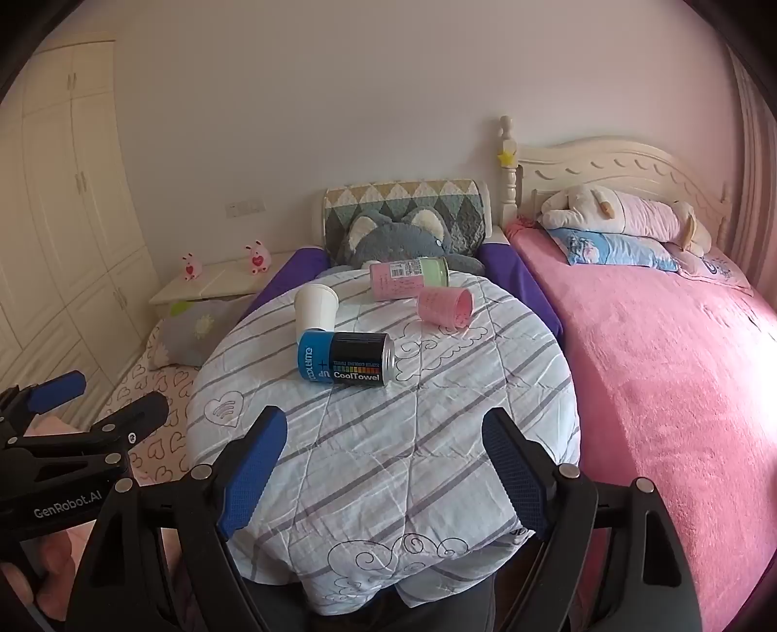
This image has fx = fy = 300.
A grasp on the pink cup near (441,306) requires a jaw opening of about 57 mm.
Of the grey plush cushion near (195,327) and the pink cup near (441,306), nearest the camera position is the pink cup.
